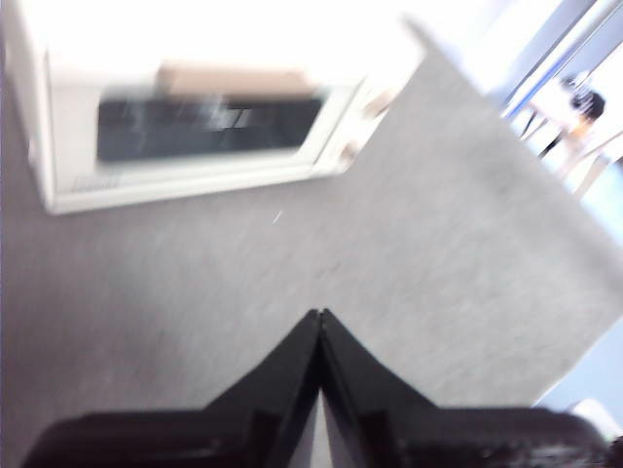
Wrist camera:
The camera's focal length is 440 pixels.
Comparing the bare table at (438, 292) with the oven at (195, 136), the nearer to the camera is the oven.
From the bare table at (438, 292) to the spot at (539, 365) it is 162 mm.
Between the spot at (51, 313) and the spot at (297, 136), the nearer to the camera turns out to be the spot at (51, 313).
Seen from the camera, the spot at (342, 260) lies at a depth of 557 mm.
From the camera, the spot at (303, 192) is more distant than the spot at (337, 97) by 129 mm.
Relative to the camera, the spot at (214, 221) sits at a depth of 516 mm.
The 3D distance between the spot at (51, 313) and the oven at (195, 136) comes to 205 mm.
